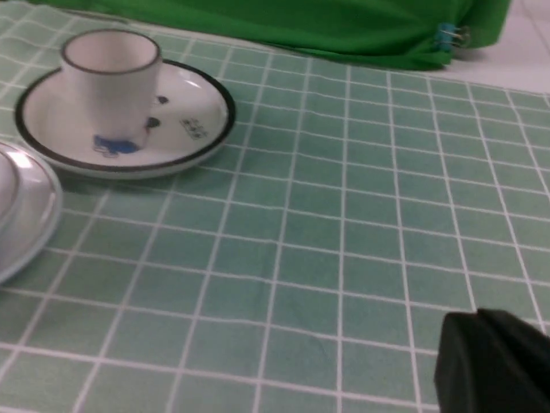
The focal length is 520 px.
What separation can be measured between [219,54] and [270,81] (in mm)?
78

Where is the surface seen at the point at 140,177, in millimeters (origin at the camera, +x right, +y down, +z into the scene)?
(-107, -23, 416)

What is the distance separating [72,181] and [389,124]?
316mm

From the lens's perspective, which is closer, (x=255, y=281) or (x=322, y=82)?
(x=255, y=281)

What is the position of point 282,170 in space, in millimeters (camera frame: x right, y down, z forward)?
(6, -32, 468)

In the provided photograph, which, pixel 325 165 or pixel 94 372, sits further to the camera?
pixel 325 165

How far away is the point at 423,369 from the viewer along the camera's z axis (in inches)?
12.95

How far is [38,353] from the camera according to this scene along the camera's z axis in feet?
1.013

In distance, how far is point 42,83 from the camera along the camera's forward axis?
485mm

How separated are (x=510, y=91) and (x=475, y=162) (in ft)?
0.586

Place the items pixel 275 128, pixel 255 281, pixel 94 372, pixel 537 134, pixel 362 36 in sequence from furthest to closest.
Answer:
pixel 362 36 → pixel 537 134 → pixel 275 128 → pixel 255 281 → pixel 94 372

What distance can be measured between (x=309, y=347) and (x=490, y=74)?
485 millimetres

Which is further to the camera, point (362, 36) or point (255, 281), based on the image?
point (362, 36)

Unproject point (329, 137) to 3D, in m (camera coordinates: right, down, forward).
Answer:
(0.054, -0.069, 0.516)

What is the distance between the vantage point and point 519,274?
40.3 centimetres

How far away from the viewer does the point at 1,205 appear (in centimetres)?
34.5

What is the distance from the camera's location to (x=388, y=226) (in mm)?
427

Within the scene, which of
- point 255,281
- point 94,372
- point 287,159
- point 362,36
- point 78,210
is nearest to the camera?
point 94,372

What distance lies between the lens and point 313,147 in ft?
1.644

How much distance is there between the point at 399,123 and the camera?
0.549 metres

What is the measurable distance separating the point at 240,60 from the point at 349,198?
0.252 metres

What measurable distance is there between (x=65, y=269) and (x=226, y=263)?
0.360 ft

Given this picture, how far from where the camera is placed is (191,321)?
33.7 centimetres
